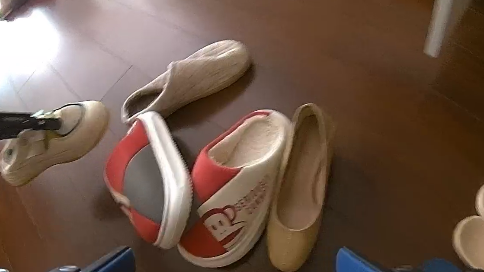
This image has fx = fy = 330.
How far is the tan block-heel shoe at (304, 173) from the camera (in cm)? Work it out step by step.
Physical span ≈ 22.3 cm
Endpoints: (283, 271), (319, 108)
Apparent span = √((319 − 283)² + (271 − 108)²) = 167 px
Depth = focal length × physical span / apparent span = 330 × 22.3 / 167 = 44.1 cm
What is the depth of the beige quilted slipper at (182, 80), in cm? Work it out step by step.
Physical span ≈ 8.0 cm
Endpoints: (173, 61), (192, 101)
Apparent span = √((192 − 173)² + (101 − 61)²) = 44 px
Depth = focal length × physical span / apparent span = 330 × 8.0 / 44 = 60.0 cm
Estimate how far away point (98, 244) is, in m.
0.549
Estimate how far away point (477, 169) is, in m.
0.403
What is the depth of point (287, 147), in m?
0.443
